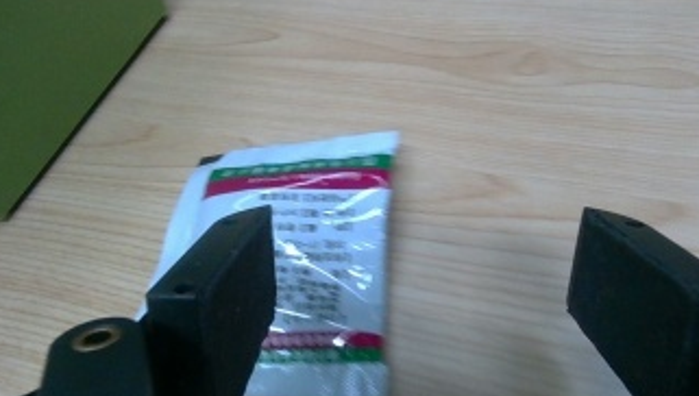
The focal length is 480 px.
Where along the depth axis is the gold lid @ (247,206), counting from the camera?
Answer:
Not in the image
Estimate depth: the sachet @ (295,275).
Answer:
Roughly 0.126 meters
